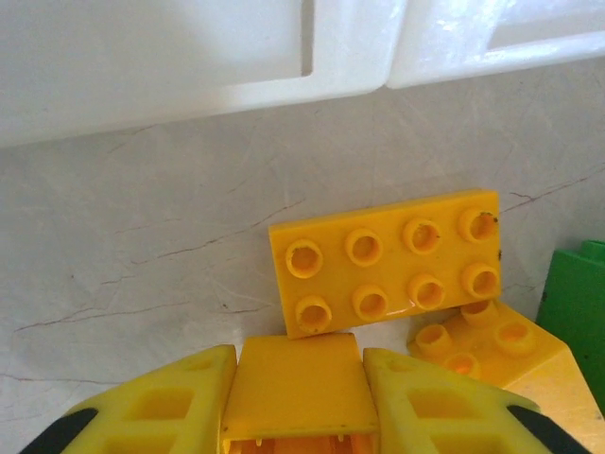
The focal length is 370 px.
Could you tell me whether the yellow-orange lego seen at column 354, row 269 would fit into a gap 6 centimeters wide? Answer yes or no.

Yes

Can u tell how long the yellow-orange lego seen at column 354, row 269 is

Approximately 6.2 centimeters

